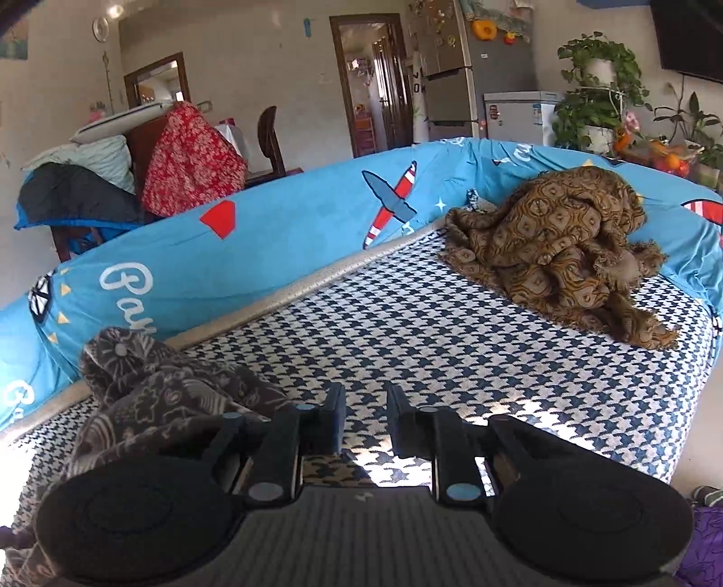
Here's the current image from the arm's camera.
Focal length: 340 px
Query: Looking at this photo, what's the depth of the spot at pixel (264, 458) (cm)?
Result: 6.8
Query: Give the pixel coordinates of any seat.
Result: (452, 361)
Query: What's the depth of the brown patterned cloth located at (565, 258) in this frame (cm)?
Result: 36.2
